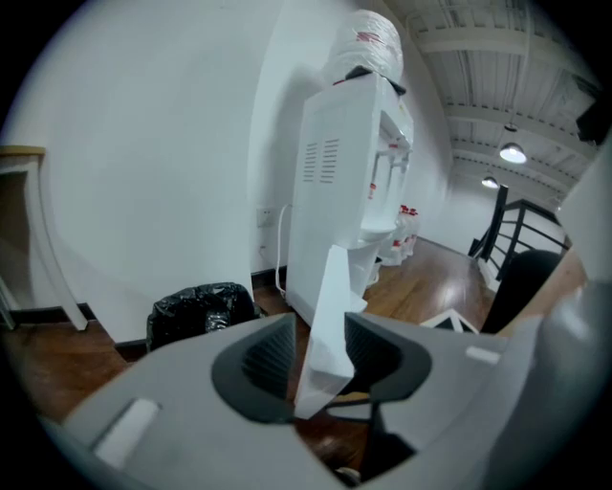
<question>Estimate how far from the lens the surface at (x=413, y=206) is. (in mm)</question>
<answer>1656</answer>
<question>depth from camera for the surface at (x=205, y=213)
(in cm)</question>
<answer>26.7</answer>
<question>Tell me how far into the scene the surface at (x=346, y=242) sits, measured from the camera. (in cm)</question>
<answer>34.2</answer>
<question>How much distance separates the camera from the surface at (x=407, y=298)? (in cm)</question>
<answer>75.6</answer>
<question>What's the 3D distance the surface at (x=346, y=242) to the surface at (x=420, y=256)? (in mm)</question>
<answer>1588</answer>
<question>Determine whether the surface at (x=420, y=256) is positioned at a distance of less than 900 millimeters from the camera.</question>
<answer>no</answer>
